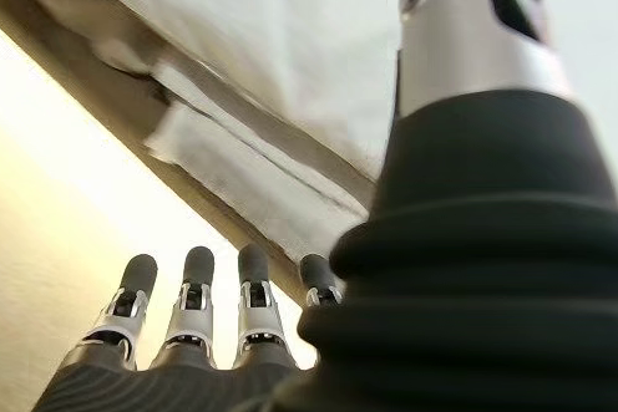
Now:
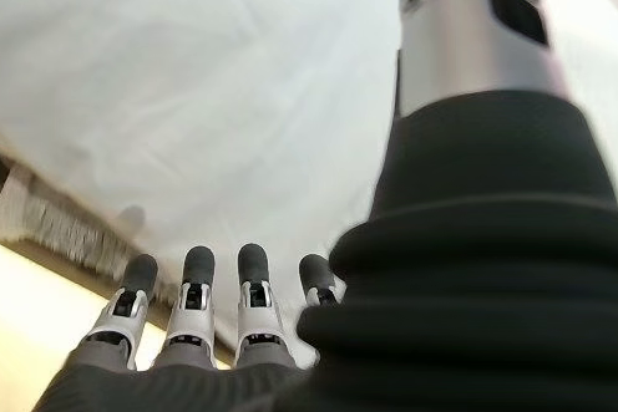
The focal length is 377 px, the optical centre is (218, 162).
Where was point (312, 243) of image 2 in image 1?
hidden
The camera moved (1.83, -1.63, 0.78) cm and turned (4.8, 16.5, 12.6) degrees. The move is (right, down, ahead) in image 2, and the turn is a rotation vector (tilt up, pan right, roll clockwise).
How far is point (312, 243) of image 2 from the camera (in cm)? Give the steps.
Same point in image 1: hidden, so can't triangulate
Depth by eye ≈ 24.4 cm
